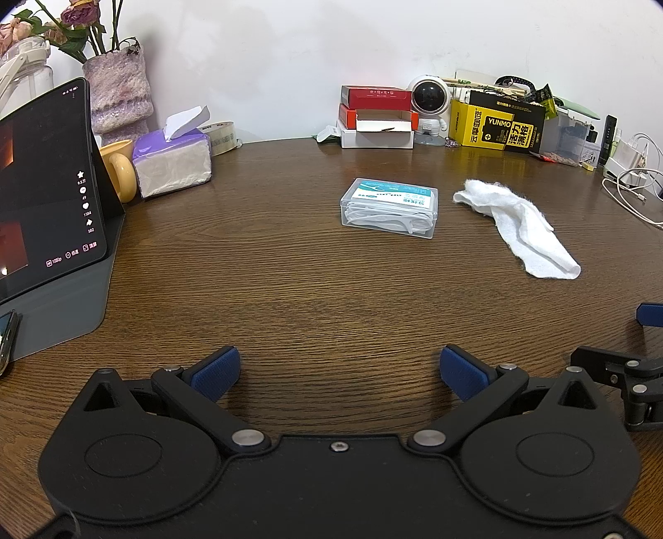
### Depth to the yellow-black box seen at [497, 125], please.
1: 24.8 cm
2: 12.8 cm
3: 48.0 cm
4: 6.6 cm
3

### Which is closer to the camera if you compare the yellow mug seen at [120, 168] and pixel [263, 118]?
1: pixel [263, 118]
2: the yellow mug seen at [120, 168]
2

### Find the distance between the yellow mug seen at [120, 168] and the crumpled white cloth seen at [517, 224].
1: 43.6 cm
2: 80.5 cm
1

